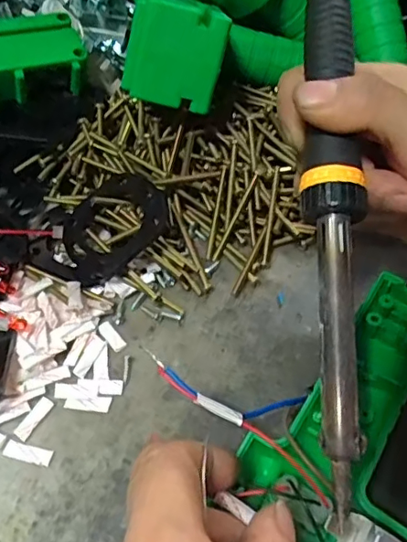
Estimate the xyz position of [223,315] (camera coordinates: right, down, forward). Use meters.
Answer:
(0.010, 0.024, 0.286)

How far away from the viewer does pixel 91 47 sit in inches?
13.82

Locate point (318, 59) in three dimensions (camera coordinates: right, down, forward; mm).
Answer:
(46, -86, 216)

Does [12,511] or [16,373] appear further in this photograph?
[16,373]

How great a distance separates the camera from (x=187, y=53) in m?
0.27

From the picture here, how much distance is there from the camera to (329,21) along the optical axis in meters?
0.22

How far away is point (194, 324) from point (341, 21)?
0.16 metres

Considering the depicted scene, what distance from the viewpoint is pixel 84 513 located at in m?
0.22

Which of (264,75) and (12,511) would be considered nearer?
(12,511)

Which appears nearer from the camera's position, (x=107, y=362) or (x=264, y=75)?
(x=107, y=362)

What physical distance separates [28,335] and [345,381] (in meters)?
0.15

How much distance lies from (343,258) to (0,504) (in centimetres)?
17.2

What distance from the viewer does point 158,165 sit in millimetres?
313

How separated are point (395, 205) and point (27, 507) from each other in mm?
194

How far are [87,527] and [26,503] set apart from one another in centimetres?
2.8

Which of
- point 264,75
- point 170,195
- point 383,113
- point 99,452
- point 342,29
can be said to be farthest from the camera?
point 264,75

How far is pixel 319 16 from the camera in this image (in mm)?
219

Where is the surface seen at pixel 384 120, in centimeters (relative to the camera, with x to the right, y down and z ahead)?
(6.5, -5.4, 19.4)

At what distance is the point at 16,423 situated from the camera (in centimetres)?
24.5

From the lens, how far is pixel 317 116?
196 mm

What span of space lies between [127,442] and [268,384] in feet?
0.23

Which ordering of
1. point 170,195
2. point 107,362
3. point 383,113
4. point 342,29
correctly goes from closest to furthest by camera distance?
point 383,113 < point 342,29 < point 107,362 < point 170,195

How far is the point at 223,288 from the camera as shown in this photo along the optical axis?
0.970 feet
